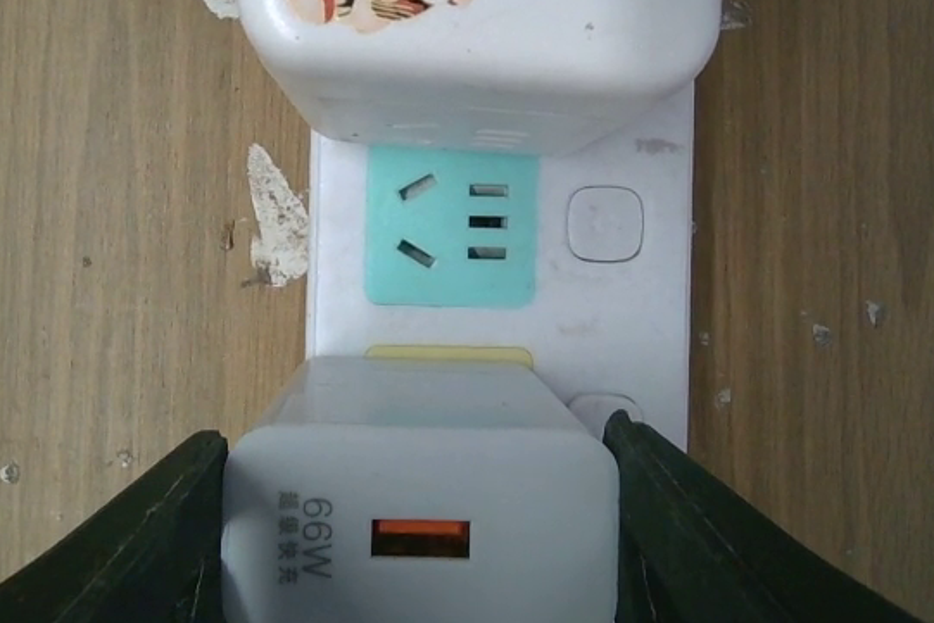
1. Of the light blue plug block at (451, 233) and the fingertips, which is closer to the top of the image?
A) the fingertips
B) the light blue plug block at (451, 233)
B)
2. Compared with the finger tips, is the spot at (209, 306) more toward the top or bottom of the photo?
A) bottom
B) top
B)
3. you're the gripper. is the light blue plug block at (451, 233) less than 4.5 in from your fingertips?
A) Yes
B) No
A)
